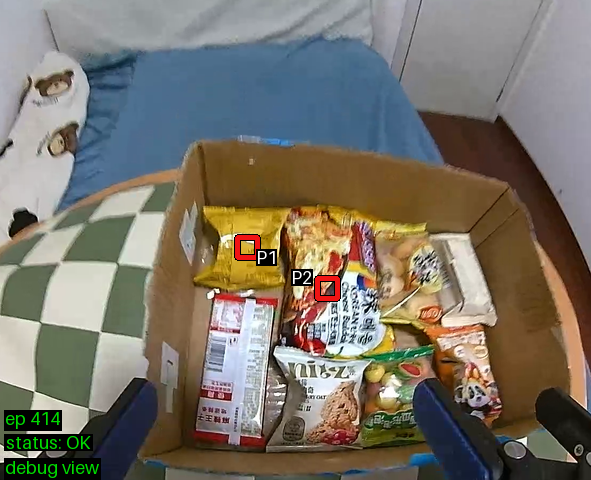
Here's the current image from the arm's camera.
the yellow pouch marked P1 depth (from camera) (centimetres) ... 28.7
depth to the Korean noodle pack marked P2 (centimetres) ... 28.5
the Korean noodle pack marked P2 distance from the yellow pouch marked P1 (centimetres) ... 7.9
